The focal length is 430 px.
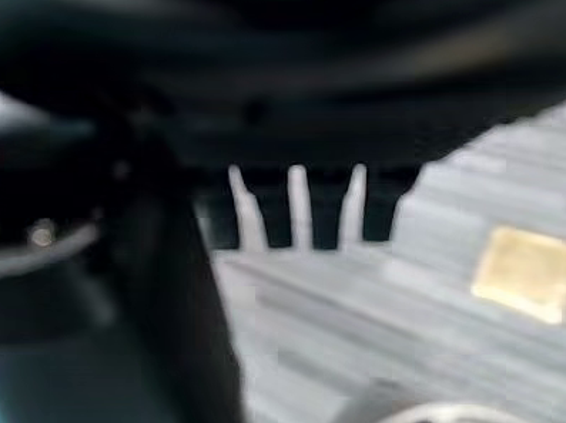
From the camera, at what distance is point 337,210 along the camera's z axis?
4.81 inches

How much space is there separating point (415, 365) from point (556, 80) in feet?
1.886

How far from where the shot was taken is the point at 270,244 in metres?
0.132

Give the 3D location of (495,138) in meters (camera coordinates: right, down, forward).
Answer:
(0.339, -0.116, 0.675)

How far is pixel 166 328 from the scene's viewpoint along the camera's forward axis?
0.237ft

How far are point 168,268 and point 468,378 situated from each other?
572mm

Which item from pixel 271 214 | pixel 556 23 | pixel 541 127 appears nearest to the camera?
pixel 556 23

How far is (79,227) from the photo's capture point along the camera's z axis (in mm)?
64

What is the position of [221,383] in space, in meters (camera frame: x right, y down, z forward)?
(-0.012, 0.035, 0.086)

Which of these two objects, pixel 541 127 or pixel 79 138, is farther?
pixel 541 127

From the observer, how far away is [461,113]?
0.064 metres

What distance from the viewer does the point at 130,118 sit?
0.062 meters

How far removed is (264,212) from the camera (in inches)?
4.69

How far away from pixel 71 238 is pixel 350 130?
0.138ft

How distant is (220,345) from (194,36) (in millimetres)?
57

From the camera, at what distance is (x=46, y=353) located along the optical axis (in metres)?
0.066

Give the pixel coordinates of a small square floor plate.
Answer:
(526, 274)
